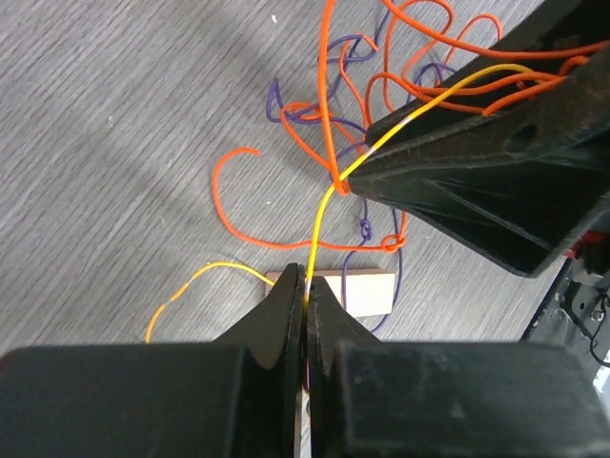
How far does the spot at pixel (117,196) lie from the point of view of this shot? 7.3 inches
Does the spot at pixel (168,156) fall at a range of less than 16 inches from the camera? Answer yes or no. yes
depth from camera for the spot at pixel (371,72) 9.2 inches
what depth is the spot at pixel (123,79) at 7.1 inches
